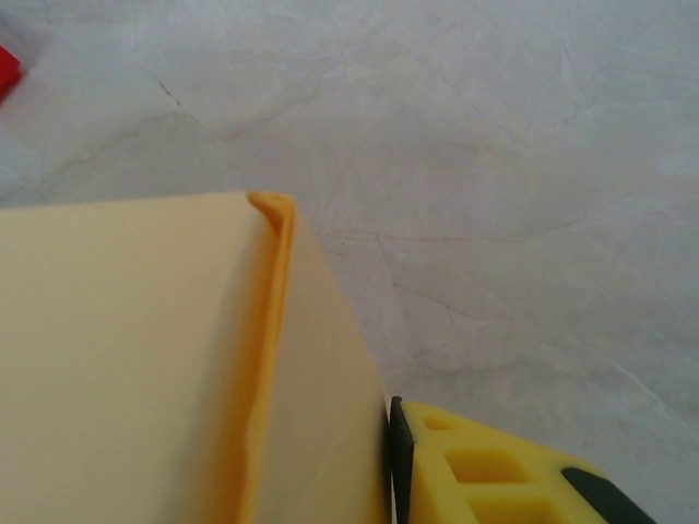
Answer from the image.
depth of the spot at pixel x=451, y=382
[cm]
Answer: 12.2 cm.
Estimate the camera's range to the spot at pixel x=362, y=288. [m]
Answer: 0.137 m.
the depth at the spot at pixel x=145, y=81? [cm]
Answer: 18.7 cm.
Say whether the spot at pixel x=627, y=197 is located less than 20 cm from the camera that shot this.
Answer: Yes.
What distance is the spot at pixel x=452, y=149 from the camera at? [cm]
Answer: 14.5 cm.
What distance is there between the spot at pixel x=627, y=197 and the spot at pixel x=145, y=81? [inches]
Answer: 7.6 in.
